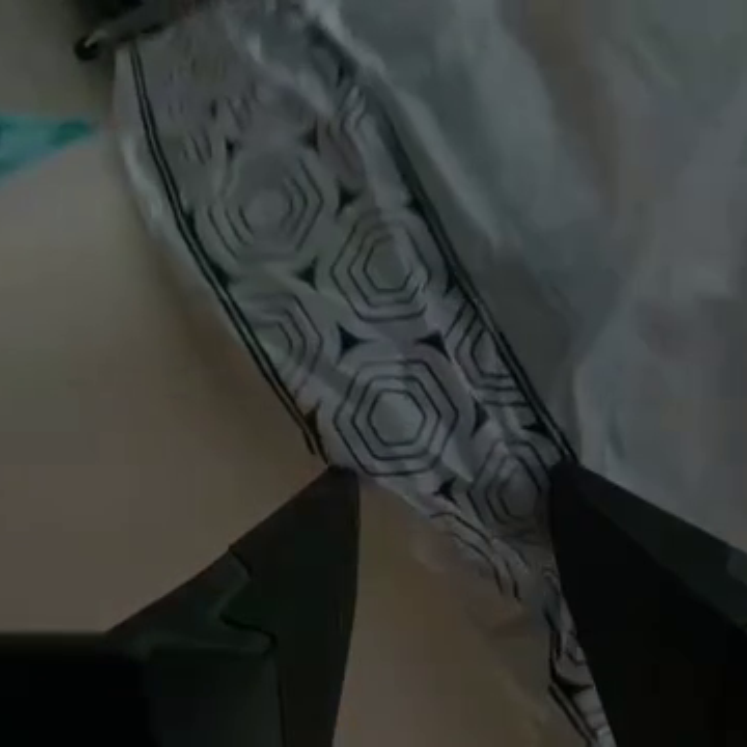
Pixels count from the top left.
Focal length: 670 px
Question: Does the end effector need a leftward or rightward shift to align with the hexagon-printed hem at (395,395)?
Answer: left

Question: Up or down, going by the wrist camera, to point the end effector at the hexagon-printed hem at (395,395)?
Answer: up

